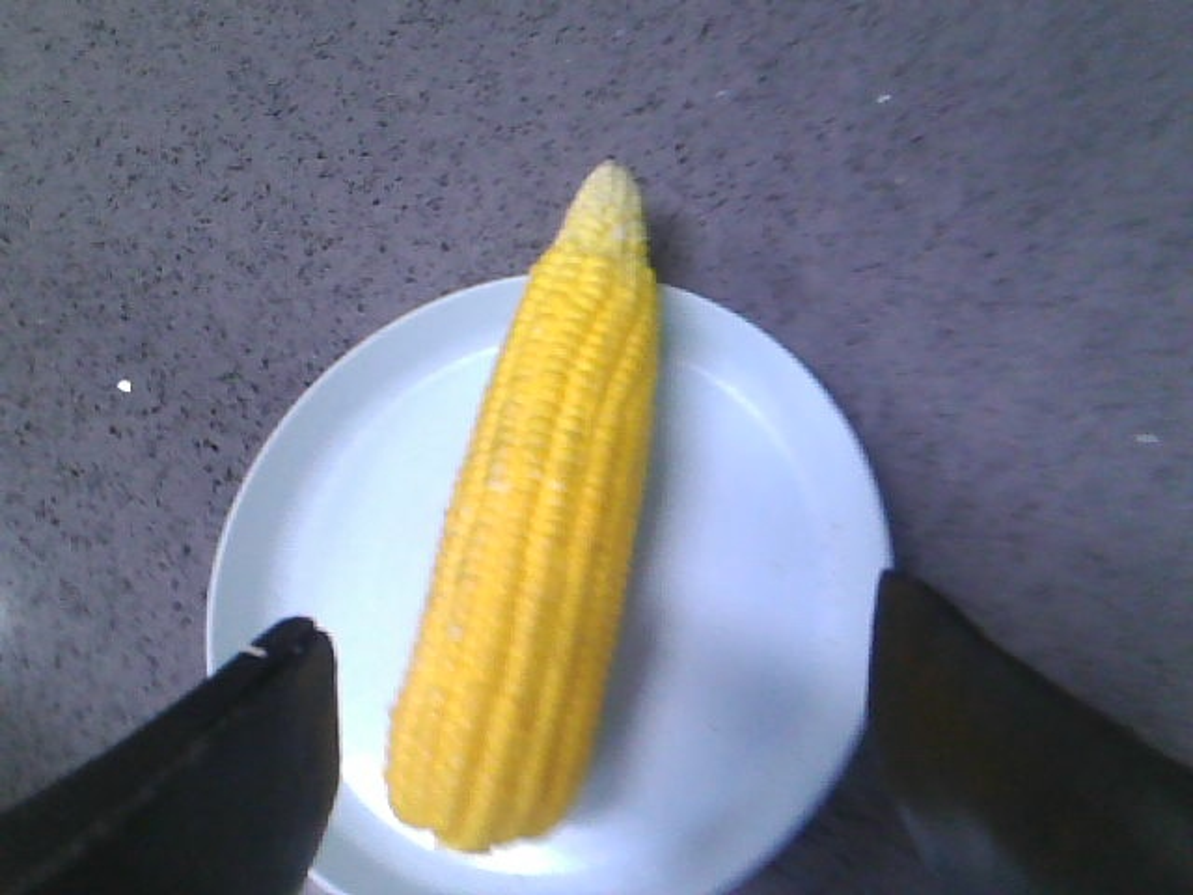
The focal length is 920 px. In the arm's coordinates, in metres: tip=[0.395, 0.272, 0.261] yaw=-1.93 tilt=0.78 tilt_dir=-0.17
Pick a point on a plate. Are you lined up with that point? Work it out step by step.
Plate: pixel (735, 703)
Going straight down, the gripper lands at: (711, 751)
Error right in the image: about 0.007 m
Error up in the image: about 0.011 m
Image right, in the arm's axes = (cos(yaw), sin(yaw)) = (cos(-1.93), sin(-1.93)) = (-0.352, -0.936)
Image up, in the arm's axes = (-sin(yaw), cos(yaw)) = (0.936, -0.352)
Move = error right * image right + error up * image up = 0.007 * (-0.352, -0.936) + 0.011 * (0.936, -0.352) = (0.008, -0.010) m
Target = tip + move = (0.395, 0.272) + (0.008, -0.010) = (0.403, 0.262) m
Distance to move = sqrt(0.008^2 + (-0.010)^2) = 0.013 m
Lined up (within 0.02 m)? 0.013 < 0.02, so yes
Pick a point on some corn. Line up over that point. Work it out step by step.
Corn: pixel (494, 716)
Going straight down, the gripper lands at: (711, 751)
Error right in the image: about -0.044 m
Error up in the image: about 0.006 m
Image right, in the arm's axes = (cos(yaw), sin(yaw)) = (cos(-1.93), sin(-1.93)) = (-0.352, -0.936)
Image up, in the arm's axes = (-sin(yaw), cos(yaw)) = (0.936, -0.352)
Move = error right * image right + error up * image up = -0.044 * (-0.352, -0.936) + 0.006 * (0.936, -0.352) = (0.021, 0.039) m
Target = tip + move = (0.395, 0.272) + (0.021, 0.039) = (0.416, 0.311) m
Distance to move = sqrt(0.021^2 + 0.039^2) = 0.044 m
Already lined up (within 0.02 m)? 0.044 >= 0.02, so no
